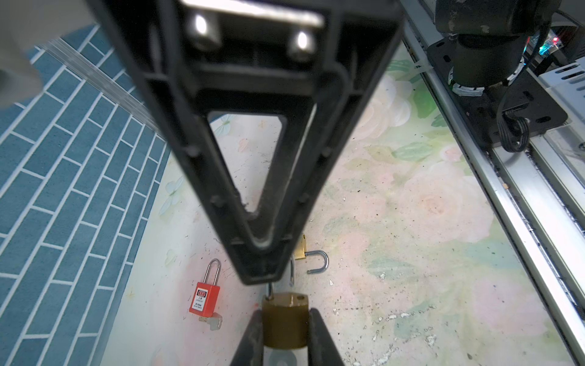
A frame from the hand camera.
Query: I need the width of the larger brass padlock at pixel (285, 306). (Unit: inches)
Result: Close to 0.8 in.
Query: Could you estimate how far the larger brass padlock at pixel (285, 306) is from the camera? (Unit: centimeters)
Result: It's roughly 8.6 cm from the lens.
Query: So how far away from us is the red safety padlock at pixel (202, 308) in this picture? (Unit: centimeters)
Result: Estimated at 33.4 cm.
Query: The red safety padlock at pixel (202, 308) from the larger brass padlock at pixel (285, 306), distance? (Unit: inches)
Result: I'd say 12.1 in.
